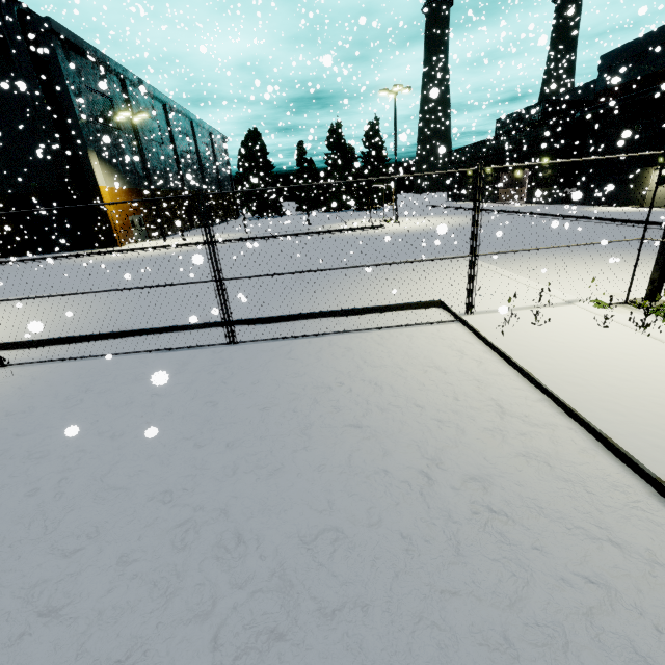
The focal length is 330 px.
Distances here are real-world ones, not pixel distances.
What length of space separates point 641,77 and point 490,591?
35585 mm

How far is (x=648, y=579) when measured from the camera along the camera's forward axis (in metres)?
2.45

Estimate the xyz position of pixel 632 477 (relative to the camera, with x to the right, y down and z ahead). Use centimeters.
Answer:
(293, 142, 325)

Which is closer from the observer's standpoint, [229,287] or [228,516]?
[228,516]

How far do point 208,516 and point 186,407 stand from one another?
2176 mm

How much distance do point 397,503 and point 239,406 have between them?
273 cm

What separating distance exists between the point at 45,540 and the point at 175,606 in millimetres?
1664

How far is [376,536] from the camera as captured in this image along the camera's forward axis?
9.61 feet

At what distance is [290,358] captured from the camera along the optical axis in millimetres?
6316

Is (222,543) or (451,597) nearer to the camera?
(451,597)

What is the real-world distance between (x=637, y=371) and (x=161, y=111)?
2094 inches

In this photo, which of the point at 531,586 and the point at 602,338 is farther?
the point at 602,338

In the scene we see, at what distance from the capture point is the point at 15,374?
676 cm

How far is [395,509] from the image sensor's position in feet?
10.4

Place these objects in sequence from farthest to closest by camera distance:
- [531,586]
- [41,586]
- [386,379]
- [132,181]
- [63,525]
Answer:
[132,181] → [386,379] → [63,525] → [41,586] → [531,586]

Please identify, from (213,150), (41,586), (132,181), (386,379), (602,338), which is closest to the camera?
(41,586)

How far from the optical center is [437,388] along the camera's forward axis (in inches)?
197

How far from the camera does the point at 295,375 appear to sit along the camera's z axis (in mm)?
5691

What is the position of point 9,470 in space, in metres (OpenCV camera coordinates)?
(-3.99, 1.70, 4.12)

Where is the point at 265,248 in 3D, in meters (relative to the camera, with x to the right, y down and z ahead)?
(-4.45, -5.55, 22.06)

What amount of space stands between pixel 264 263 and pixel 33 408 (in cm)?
1254

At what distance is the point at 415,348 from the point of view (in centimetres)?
627

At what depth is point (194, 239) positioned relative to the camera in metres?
30.0
